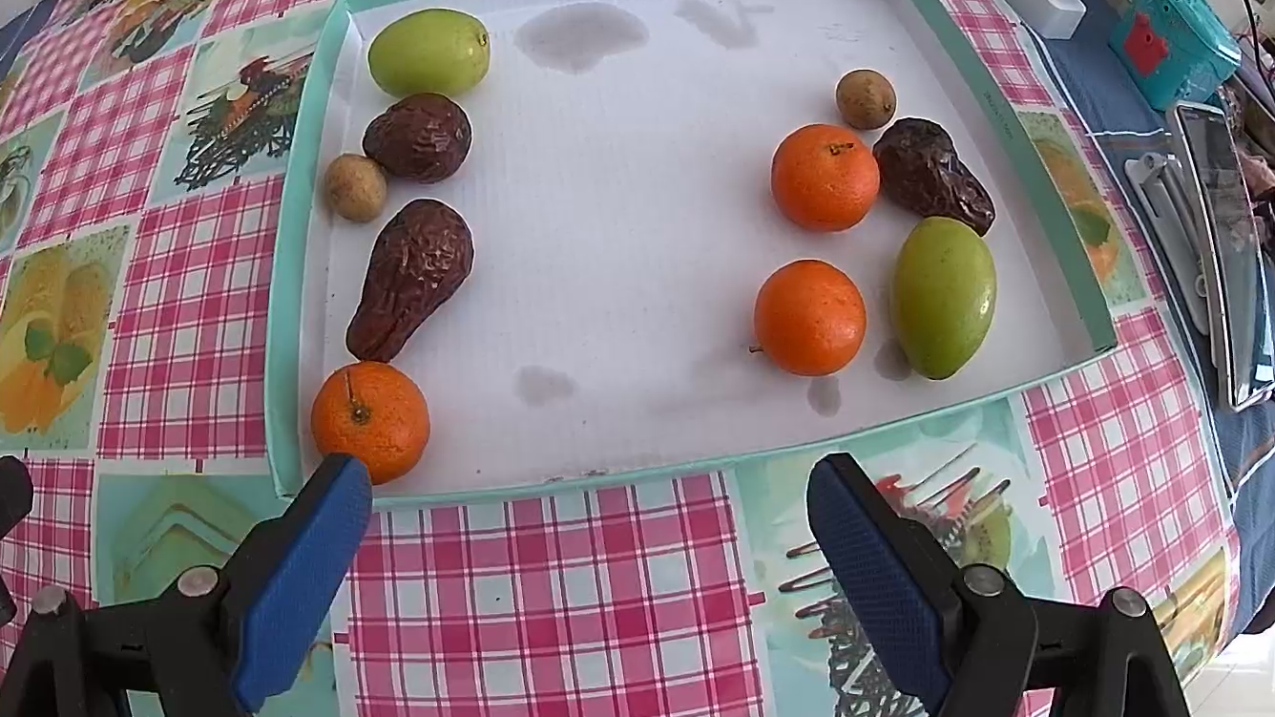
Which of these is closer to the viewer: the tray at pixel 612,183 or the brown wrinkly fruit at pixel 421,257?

the brown wrinkly fruit

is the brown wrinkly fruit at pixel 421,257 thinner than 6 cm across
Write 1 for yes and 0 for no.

1

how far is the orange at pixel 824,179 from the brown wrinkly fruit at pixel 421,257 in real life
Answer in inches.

5.2 in

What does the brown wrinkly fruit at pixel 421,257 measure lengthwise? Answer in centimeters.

5.3 cm

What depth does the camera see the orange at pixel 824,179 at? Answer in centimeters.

17.9 cm

